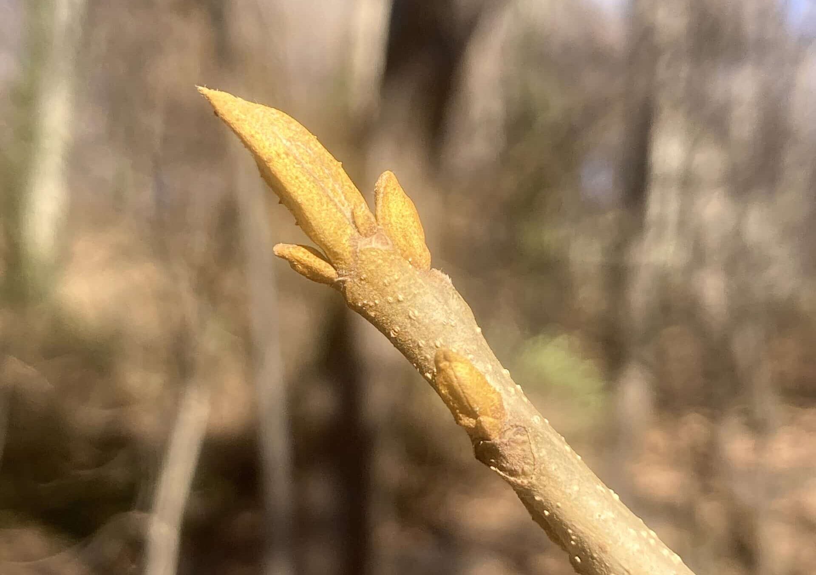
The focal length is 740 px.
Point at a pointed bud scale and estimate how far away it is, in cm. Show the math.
Position in the image: (299, 174)
Edge pixels: (202, 87), (355, 237)
Size in the image = √((355 - 202)² + (237 - 87)²) = 214 px
True size ≈ 1.3 cm
Distance from the camera = focal length · true size / size in the image = 740 · 1.3 / 214 = 4.5 cm
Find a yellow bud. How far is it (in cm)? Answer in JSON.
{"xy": [400, 221], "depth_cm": 5.0}
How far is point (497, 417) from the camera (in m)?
0.049
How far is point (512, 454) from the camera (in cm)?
5.0
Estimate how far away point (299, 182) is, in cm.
4.6
